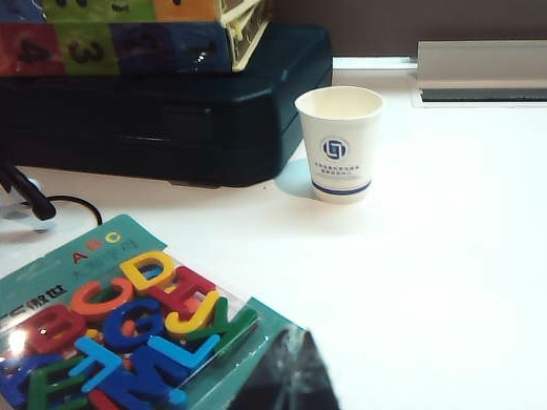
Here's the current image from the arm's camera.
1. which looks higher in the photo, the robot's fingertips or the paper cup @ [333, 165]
the paper cup @ [333, 165]
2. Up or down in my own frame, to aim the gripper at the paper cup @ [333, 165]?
down
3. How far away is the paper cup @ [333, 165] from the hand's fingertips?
29.9 cm
